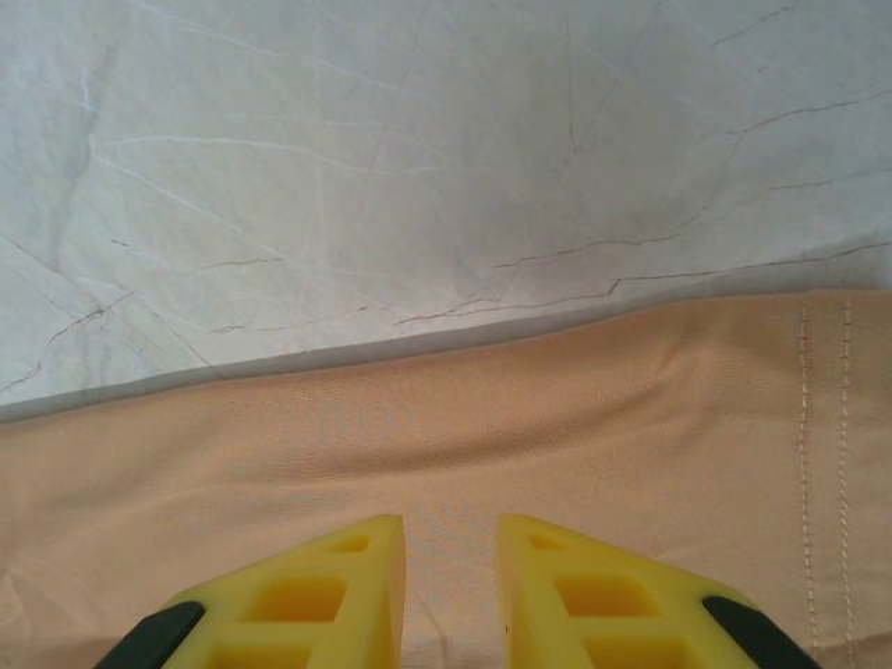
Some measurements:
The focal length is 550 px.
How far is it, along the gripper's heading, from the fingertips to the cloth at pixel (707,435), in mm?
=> 32 mm
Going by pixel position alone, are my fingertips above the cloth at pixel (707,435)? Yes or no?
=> No
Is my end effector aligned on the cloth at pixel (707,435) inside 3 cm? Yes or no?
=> No
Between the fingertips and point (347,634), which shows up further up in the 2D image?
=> The fingertips
